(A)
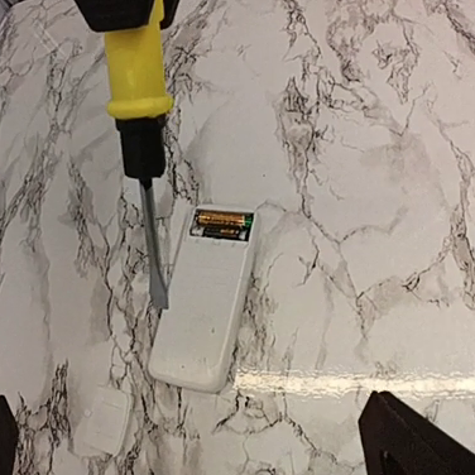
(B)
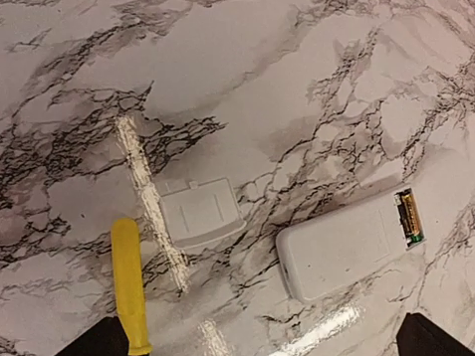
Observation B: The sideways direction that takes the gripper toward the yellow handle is left.
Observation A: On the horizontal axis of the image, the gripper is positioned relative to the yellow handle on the right.
